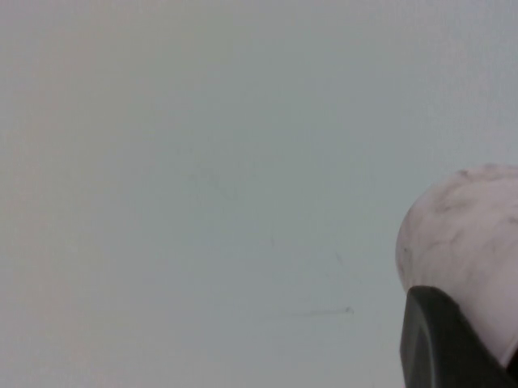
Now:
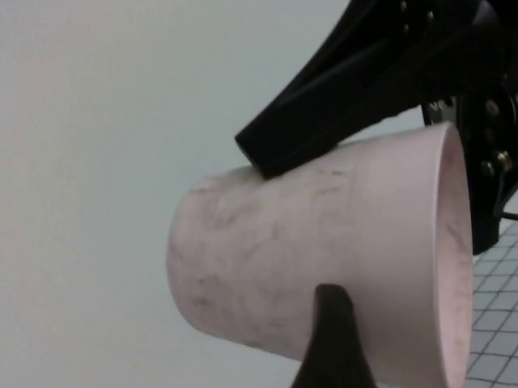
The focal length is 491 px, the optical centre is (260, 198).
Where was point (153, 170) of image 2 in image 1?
[194, 188]
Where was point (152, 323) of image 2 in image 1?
[236, 331]
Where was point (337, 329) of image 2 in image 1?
on the gripper
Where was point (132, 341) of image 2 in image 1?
[222, 352]
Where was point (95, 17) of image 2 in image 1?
[99, 63]
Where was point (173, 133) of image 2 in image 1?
[203, 148]
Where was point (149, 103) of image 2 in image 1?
[172, 126]
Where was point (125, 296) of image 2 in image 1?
[203, 312]
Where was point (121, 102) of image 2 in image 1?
[146, 134]
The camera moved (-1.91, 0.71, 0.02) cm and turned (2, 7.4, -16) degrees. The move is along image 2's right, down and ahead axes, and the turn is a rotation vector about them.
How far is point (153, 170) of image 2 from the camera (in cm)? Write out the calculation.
Match in image 1: (194, 188)
Lens distortion: small
Corrected for the turn = (194, 188) rotated by (-2, -7.4, 16) degrees = (132, 178)
Disparity in x = 132 - 153 = -21 px
Pixels from centre = 132 - 260 = -128 px
Depth = (focal length * move right - pixels from centre * move ahead) / disparity = (491 * (-1.91) - (-128) * 0.02) / (-21) = (-937.81 - (-2.56)) / (-21) = -935.25 / (-21) = 44.5 cm
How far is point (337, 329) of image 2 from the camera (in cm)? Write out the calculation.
Match in image 1: it moves with the camera, so can't triangulate
Depth by eye ~ 9.2 cm
